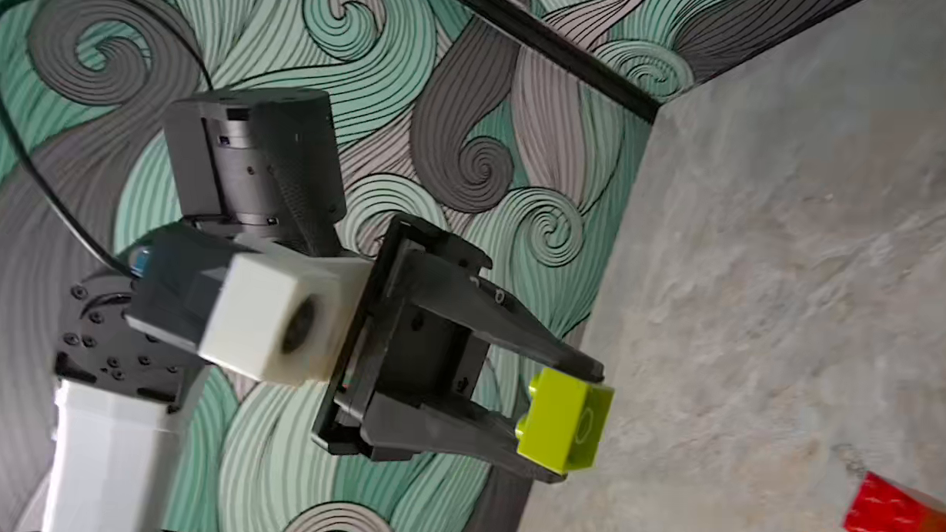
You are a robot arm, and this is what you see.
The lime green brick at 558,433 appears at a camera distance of 0.20 metres.
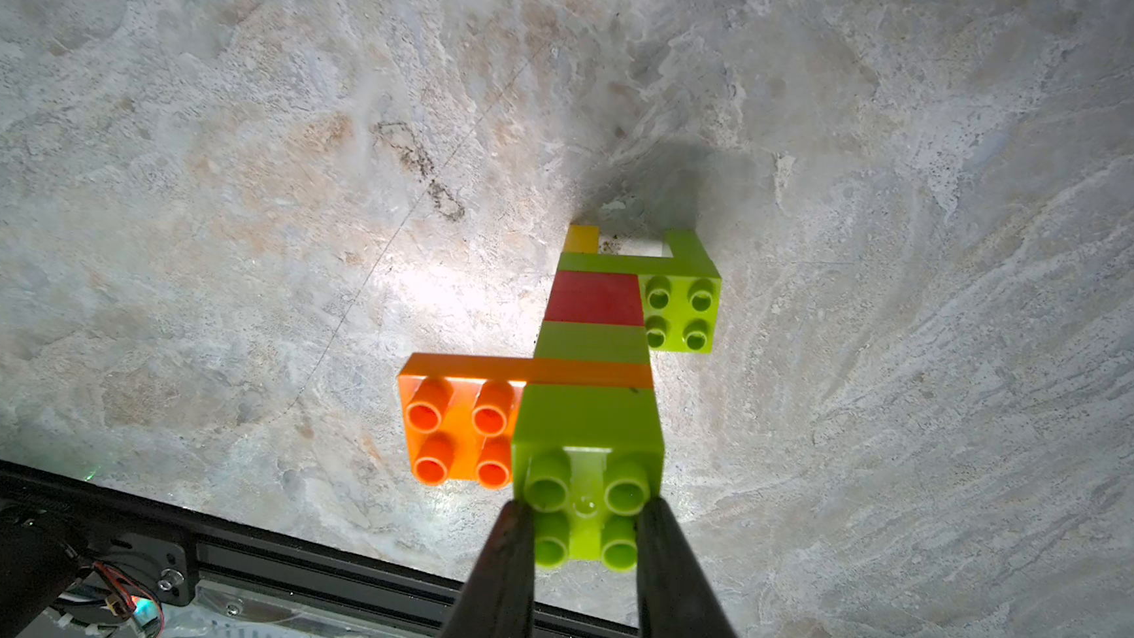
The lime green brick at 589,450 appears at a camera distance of 0.09 metres.
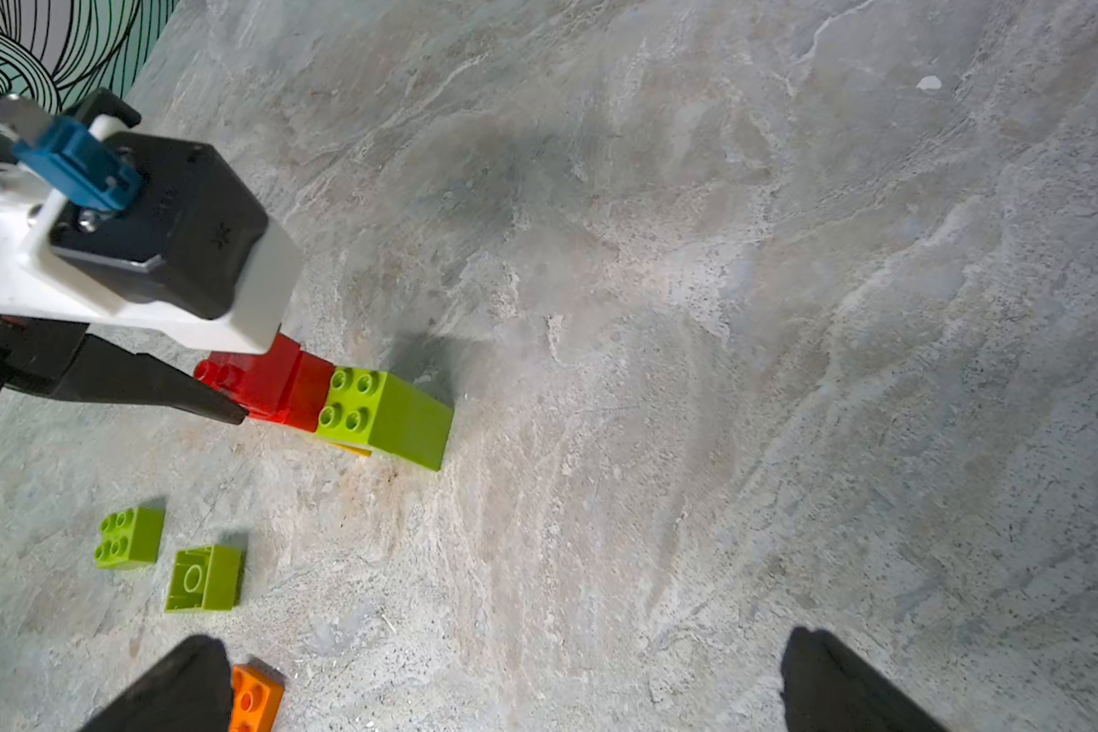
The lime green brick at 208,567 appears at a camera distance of 0.31 metres.
